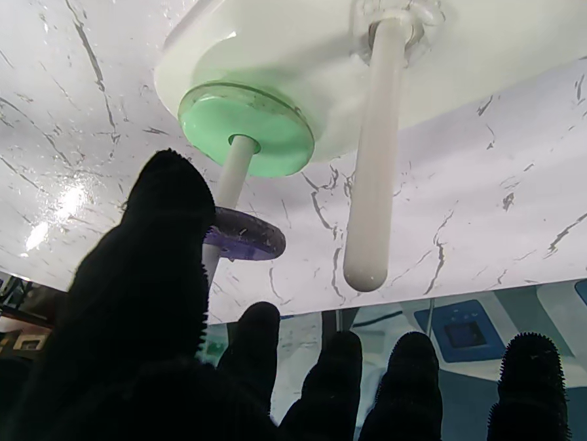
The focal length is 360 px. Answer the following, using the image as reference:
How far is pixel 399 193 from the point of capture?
20.9 cm

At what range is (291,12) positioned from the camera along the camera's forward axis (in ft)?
0.391

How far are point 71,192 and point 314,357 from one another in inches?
20.38

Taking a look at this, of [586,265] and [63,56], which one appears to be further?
[586,265]

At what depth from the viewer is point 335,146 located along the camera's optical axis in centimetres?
17.6

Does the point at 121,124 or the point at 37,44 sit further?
the point at 121,124

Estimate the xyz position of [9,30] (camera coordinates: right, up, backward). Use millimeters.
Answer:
(-128, 86, -170)

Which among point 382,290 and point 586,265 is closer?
point 586,265

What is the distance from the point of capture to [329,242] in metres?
0.285

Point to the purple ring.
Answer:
(245, 237)

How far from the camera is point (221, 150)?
6.63 inches

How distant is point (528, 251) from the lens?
23.0cm

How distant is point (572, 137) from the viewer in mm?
147

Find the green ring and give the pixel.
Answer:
(245,129)

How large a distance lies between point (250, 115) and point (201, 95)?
0.068ft

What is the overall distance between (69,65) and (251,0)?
0.112m

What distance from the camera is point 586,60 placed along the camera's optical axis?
0.119 m

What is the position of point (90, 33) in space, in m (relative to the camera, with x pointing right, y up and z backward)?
(-0.087, 0.081, -0.161)
